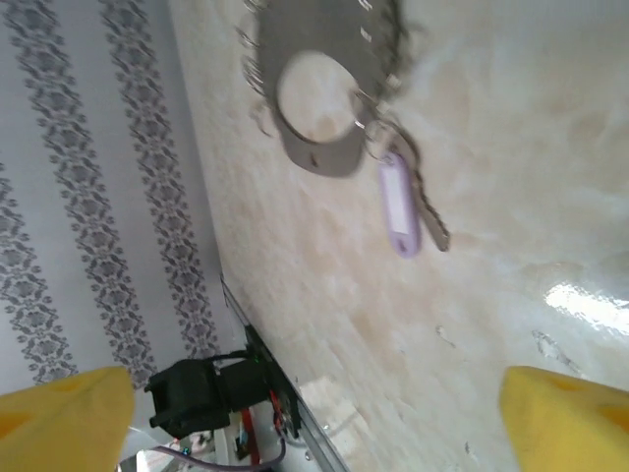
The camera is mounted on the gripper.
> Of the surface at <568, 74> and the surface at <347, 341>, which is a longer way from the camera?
surface at <347, 341>
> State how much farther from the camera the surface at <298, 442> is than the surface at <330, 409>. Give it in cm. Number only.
14.0
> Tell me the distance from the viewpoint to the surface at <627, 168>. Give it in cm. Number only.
9.1
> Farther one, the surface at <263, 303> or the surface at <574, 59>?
surface at <263, 303>
